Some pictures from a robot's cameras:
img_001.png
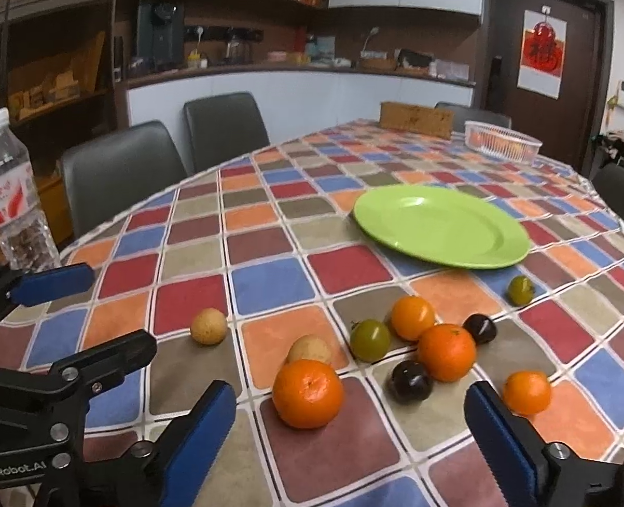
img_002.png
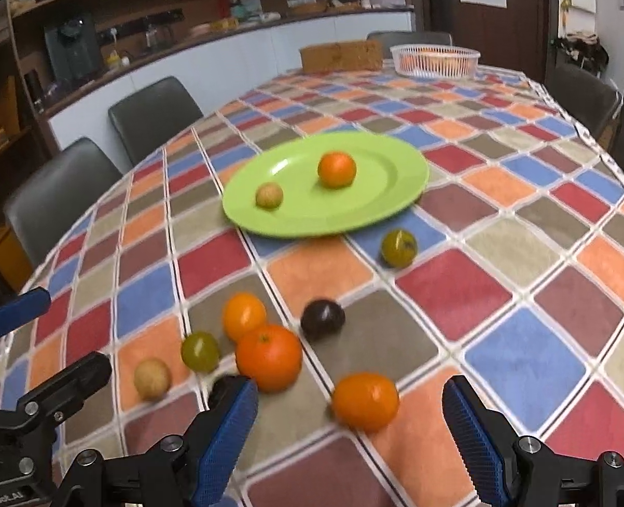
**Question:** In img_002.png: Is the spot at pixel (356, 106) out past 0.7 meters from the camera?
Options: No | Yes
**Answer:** No

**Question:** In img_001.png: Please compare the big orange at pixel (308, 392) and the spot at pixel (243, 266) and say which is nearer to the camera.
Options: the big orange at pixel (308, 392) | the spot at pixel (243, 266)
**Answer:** the big orange at pixel (308, 392)

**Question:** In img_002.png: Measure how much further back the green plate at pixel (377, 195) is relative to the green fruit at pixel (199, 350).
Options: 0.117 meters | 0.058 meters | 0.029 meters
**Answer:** 0.117 meters

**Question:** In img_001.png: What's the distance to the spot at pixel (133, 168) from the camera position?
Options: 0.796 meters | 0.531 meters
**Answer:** 0.796 meters

